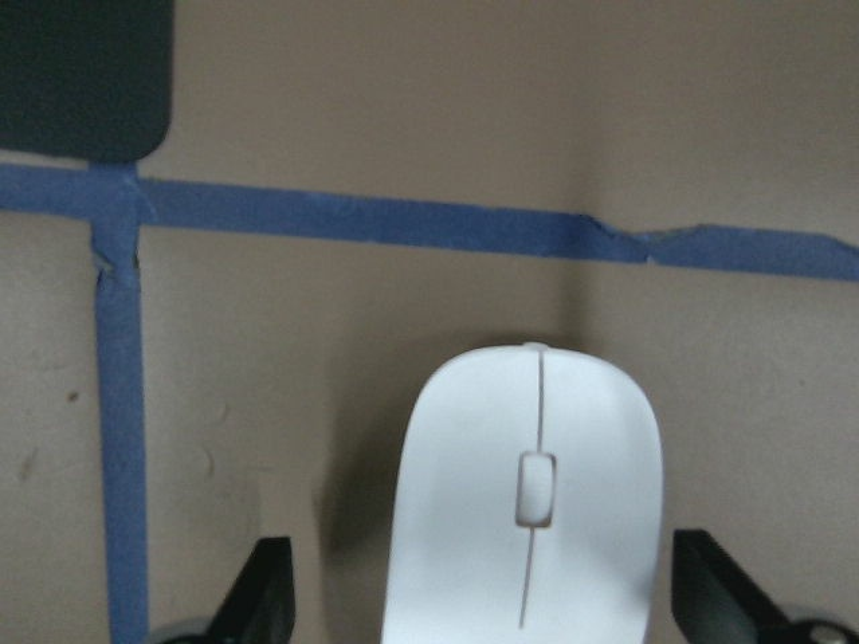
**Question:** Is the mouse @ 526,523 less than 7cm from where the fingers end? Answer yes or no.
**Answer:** Yes

